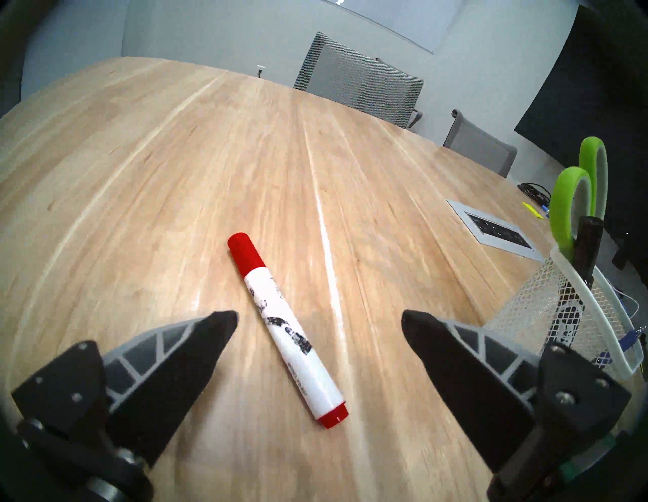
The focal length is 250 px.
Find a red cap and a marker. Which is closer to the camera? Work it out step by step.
Red cap: pixel (246, 257), depth ~ 16.5 cm
Marker: pixel (320, 393), depth ~ 11.9 cm
Depths: 11.9 < 16.5
Closer to the camera: marker
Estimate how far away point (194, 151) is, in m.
0.26
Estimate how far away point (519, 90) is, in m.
1.22
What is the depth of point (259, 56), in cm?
190.8
